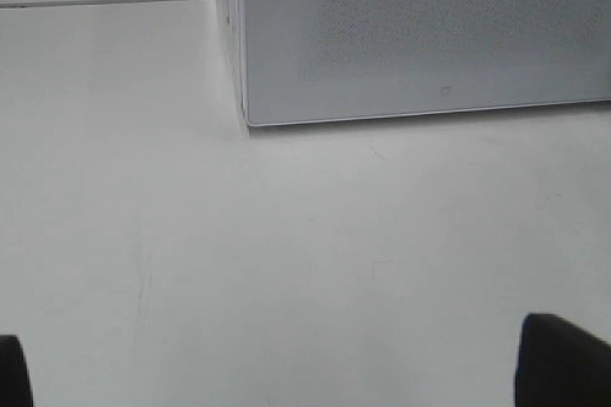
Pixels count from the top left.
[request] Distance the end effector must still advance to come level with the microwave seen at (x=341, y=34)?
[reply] 0.397 metres
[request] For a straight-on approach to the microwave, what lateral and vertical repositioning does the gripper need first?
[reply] Right by 0.056 metres and up by 0.039 metres
